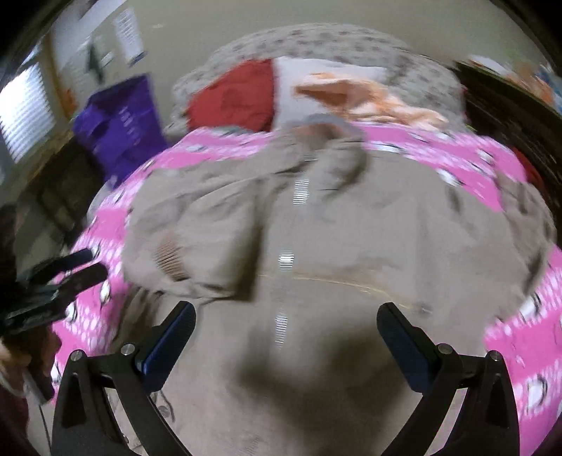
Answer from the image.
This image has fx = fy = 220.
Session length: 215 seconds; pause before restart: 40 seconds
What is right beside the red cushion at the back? A white pillow
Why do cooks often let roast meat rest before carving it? So it keeps its juices
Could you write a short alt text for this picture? A greyish-tan jacket lies spread out on a bed with a bright pink patterned sheet.
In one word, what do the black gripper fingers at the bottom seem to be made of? Plastic
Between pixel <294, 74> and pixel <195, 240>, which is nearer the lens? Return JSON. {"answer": "pixel <195, 240>"}
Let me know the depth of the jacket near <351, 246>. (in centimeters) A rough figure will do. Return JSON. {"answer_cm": 21}
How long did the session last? The session lasted 215 seconds.
